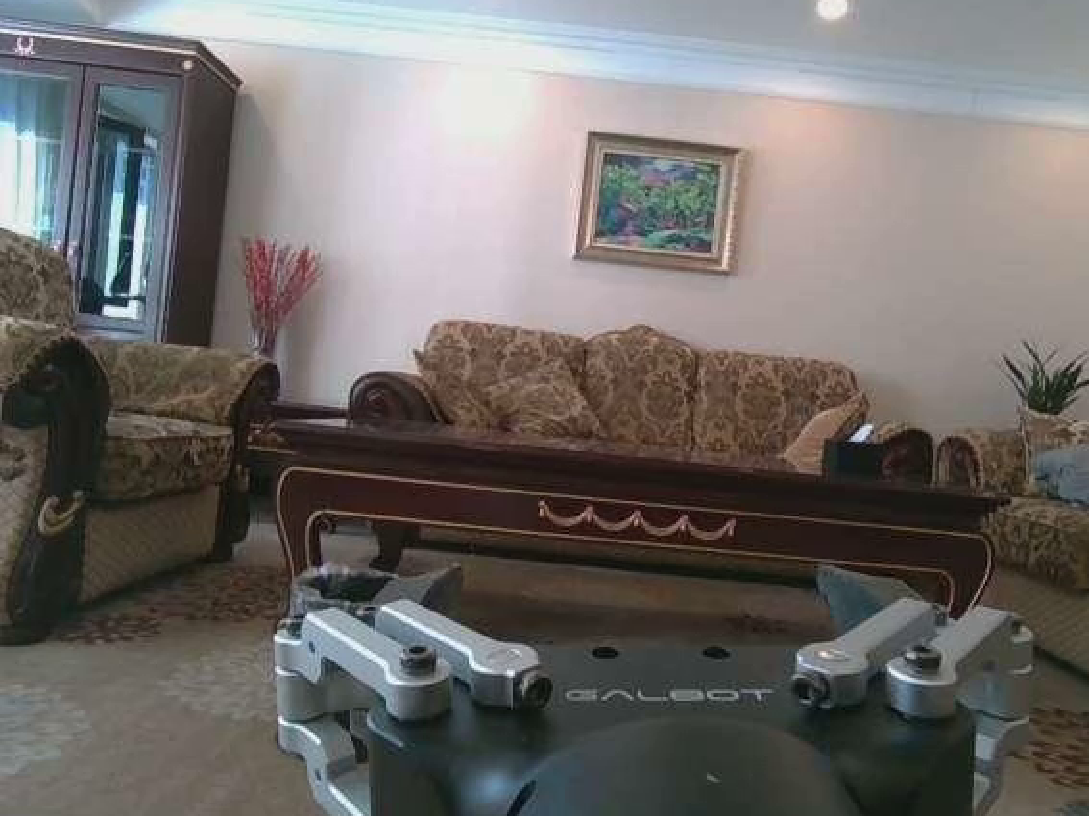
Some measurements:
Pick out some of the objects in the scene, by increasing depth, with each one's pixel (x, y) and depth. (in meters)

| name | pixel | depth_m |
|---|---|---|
| floral patterned sofa | [121, 461] | 1.745 |
| beige patterned cushion | [145, 456] | 1.797 |
| beige patterned cushion | [185, 383] | 2.310 |
| beige patterned cushion | [805, 452] | 3.136 |
| beige patterned cushion | [548, 402] | 3.274 |
| dark wooden cabinet | [114, 146] | 3.453 |
| beige patterned cushion | [746, 404] | 3.478 |
| beige patterned cushion | [473, 354] | 3.491 |
| beige patterned cushion | [638, 381] | 3.511 |
| framed painting | [655, 202] | 3.818 |

